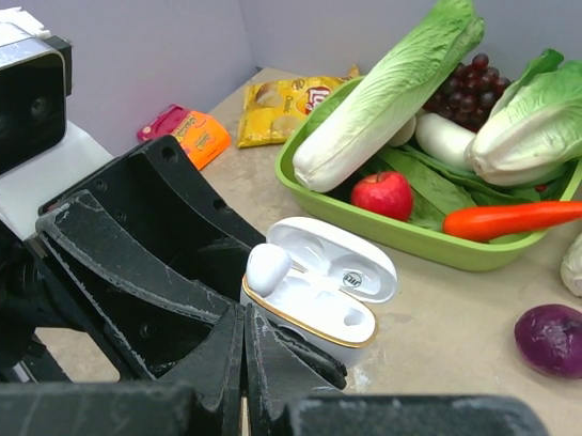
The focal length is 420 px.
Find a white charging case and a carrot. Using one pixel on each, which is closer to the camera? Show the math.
White charging case: pixel (339, 273), depth ≈ 16.0 cm
Carrot: pixel (476, 223), depth ≈ 45.9 cm
Depths: 16.0 < 45.9
Closer to the camera: white charging case
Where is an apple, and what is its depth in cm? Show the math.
Pixel: (383, 192)
Edges: (358, 183), (412, 201)
Size in the image = sqrt((412 - 358)^2 + (201 - 183)^2) = 57 px
Physical size ≈ 7.1 cm
Depth = focal length * physical size / size in the image = 420 * 7.1 / 57 = 52.3 cm
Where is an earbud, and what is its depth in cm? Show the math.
Pixel: (269, 262)
Edges: (255, 291), (277, 246)
Size in the image = sqrt((277 - 255)^2 + (291 - 246)^2) = 50 px
Physical size ≈ 1.8 cm
Depth = focal length * physical size / size in the image = 420 * 1.8 / 50 = 15.1 cm
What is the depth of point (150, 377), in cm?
17.0
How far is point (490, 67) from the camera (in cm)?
52.1
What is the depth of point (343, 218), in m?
0.556
